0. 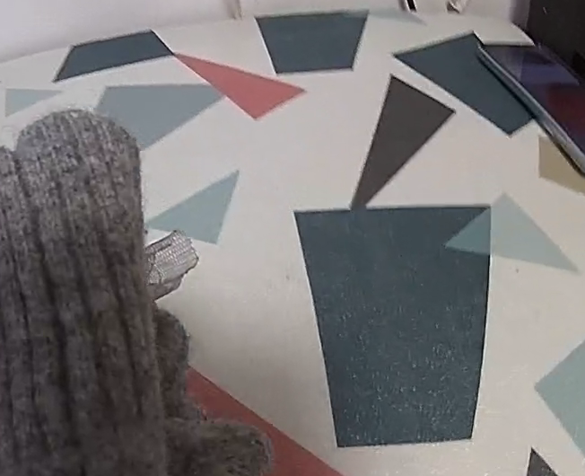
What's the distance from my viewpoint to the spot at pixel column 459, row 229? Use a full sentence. In this image, the depth of the spot at pixel column 459, row 229 is roughly 28.9cm.
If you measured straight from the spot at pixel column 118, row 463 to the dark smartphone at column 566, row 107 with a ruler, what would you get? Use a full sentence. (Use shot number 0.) Taking depth into account, the spot at pixel column 118, row 463 and the dark smartphone at column 566, row 107 are 39.3cm apart.
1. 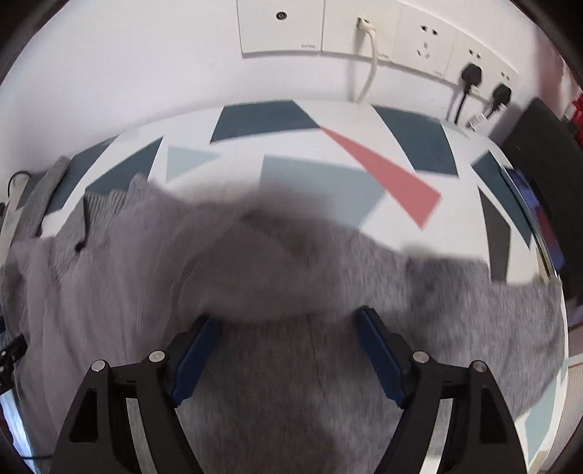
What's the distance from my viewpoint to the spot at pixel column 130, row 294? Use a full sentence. The spot at pixel column 130, row 294 sits 12.2cm from the camera.
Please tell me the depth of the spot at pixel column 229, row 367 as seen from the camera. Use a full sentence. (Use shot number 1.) The z-distance from the camera to the spot at pixel column 229, row 367 is 10.4cm.
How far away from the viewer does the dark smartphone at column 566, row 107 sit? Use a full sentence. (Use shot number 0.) Seen from the camera, the dark smartphone at column 566, row 107 lies at a depth of 35.8cm.
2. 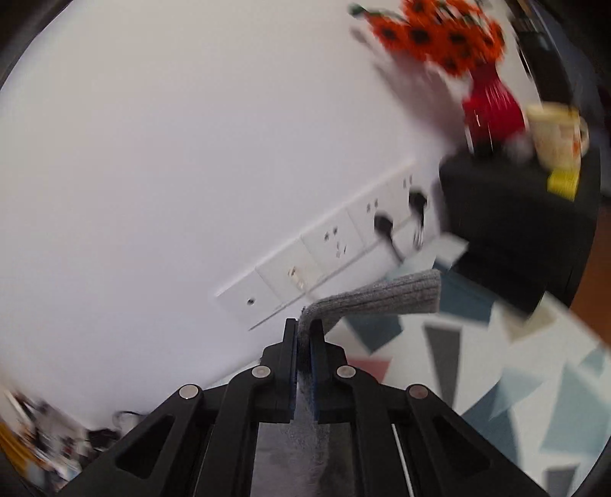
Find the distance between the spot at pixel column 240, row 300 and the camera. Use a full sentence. The depth of the spot at pixel column 240, row 300 is 37.5cm.
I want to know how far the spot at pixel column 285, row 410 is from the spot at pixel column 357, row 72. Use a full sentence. The straight-line distance between the spot at pixel column 285, row 410 and the spot at pixel column 357, row 72 is 39.8cm.
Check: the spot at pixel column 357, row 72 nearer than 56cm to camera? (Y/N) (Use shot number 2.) Y
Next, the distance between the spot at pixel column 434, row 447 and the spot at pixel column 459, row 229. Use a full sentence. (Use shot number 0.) The direct distance between the spot at pixel column 434, row 447 and the spot at pixel column 459, row 229 works out to 12.4cm.
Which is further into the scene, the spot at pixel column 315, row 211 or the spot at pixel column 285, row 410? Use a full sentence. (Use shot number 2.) Between the spot at pixel column 315, row 211 and the spot at pixel column 285, row 410, the greater distance from the camera belongs to the spot at pixel column 315, row 211.
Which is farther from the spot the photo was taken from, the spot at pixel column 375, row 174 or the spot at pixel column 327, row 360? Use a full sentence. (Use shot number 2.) As for the spot at pixel column 375, row 174 and the spot at pixel column 327, row 360, the farther away is the spot at pixel column 375, row 174.
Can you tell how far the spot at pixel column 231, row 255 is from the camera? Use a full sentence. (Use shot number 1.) As far as I can tell, the spot at pixel column 231, row 255 is 13.3cm from the camera.
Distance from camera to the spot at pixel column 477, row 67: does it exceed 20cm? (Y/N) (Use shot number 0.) Y
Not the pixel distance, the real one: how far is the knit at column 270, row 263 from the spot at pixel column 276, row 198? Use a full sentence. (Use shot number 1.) The straight-line distance between the knit at column 270, row 263 and the spot at pixel column 276, row 198 is 5.1cm.
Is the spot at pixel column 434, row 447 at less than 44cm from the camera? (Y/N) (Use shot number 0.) Y
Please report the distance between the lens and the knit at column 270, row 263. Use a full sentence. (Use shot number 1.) Along the camera's viewing axis, the knit at column 270, row 263 is 13.1cm out.
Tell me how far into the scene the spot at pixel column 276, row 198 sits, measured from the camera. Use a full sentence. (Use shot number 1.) The spot at pixel column 276, row 198 lies at roughly 15.6cm from the camera.
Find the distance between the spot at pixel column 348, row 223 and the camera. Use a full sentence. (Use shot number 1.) Measured from the camera, the spot at pixel column 348, row 223 is 14.2cm away.
